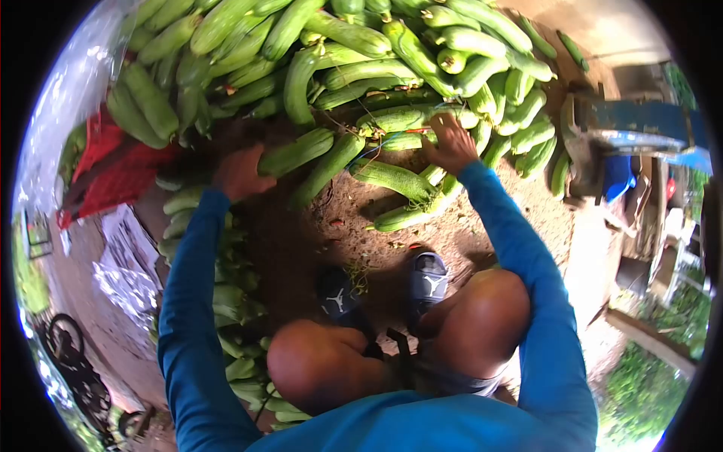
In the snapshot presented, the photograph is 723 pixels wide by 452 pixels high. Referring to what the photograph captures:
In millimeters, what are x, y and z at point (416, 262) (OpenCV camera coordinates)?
(141, 74, 640)

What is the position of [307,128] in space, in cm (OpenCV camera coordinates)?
(-13.8, -25.4, 48.9)

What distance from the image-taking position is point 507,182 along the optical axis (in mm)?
613

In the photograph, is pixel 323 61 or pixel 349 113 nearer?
pixel 323 61

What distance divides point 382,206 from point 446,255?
254 millimetres

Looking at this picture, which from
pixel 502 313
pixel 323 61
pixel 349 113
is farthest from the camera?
pixel 349 113

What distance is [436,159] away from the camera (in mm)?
390

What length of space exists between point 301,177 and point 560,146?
85.8 cm

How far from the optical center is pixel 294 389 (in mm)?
208

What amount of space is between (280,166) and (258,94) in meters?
0.196

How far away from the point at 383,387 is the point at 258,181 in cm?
43.1

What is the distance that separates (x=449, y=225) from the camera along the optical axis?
64.0cm

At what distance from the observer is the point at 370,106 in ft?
1.555

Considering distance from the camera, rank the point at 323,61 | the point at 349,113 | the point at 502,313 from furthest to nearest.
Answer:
1. the point at 349,113
2. the point at 323,61
3. the point at 502,313

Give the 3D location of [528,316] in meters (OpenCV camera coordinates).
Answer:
(0.220, 0.110, 0.244)

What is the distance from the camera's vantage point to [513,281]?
0.258m

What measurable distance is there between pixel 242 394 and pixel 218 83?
3.147ft

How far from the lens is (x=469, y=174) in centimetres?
35.1

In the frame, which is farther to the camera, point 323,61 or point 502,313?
point 323,61

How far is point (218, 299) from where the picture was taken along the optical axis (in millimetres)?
466

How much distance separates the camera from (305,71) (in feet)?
1.177

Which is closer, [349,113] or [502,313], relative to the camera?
[502,313]

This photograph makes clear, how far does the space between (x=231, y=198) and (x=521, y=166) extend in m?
0.734
